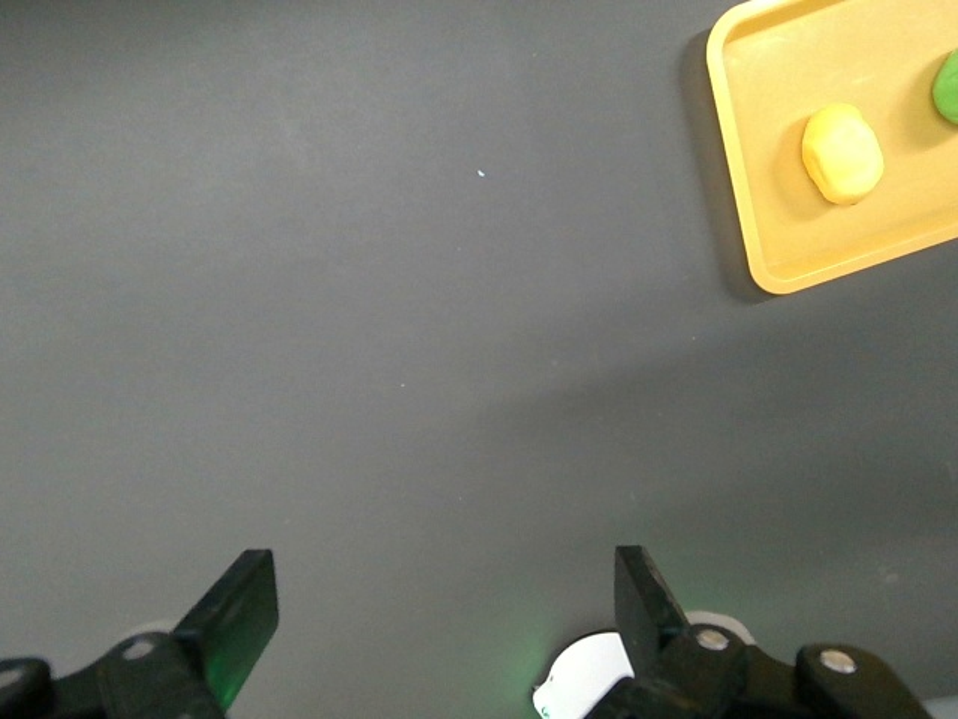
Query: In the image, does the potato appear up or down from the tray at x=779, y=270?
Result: up
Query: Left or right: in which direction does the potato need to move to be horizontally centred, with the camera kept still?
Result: left
